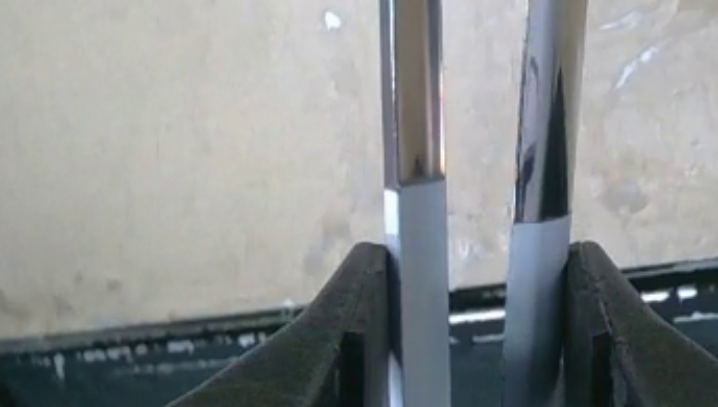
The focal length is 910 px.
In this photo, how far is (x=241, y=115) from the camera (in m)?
0.326

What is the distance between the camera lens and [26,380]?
1.446 ft

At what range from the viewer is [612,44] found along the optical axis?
249 mm

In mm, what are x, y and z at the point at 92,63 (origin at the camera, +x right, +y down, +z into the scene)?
(-98, -53, 352)

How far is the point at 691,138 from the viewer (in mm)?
247

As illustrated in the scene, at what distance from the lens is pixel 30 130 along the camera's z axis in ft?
1.256

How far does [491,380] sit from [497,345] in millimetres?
16

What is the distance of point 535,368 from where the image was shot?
5.35 inches

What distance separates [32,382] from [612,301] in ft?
1.240

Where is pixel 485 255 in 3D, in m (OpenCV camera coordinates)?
(0.043, 0.017, 0.297)

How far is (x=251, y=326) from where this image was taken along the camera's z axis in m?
0.361

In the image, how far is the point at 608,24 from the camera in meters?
0.248

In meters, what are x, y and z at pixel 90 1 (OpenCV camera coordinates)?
(-0.096, -0.074, 0.342)

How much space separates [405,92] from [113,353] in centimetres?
30.0

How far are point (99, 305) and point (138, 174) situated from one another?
0.073 m

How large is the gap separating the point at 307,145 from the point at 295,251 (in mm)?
43

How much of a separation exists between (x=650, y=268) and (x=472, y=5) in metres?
0.097

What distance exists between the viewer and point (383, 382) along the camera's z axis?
0.460ft
